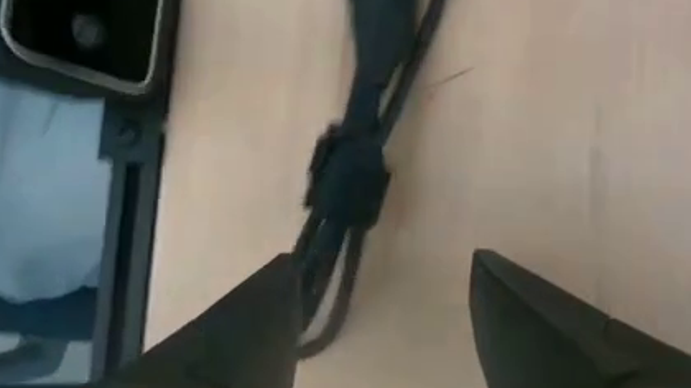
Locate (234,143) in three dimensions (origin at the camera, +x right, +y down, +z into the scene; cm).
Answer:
(-3.3, -1.5, 15.8)

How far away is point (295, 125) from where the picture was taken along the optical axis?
0.15m

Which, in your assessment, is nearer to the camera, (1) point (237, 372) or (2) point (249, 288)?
(1) point (237, 372)

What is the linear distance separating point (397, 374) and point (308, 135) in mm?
67

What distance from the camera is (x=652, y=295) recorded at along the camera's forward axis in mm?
112

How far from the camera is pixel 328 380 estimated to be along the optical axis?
14.1 centimetres

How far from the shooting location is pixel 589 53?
0.12 meters

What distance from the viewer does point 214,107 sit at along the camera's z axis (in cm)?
16.2

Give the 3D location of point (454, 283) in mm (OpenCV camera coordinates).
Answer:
(26, 21, 129)

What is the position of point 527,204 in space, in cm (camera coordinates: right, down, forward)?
(4.2, 0.2, 12.3)

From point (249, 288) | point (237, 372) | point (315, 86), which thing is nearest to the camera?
point (237, 372)

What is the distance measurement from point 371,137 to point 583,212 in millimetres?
51

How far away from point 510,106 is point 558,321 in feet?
0.21

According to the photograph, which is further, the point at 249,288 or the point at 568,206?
the point at 568,206

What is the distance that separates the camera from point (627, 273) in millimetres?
114

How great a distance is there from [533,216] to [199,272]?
0.10 metres

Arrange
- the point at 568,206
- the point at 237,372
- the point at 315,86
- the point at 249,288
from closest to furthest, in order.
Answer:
the point at 237,372, the point at 249,288, the point at 568,206, the point at 315,86

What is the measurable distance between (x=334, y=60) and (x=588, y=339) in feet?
0.33

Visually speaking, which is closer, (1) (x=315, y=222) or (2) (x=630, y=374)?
(2) (x=630, y=374)

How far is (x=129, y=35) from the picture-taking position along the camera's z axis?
147mm

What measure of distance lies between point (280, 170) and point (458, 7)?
6.4 cm

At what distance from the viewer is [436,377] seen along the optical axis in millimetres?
129

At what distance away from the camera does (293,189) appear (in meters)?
0.15
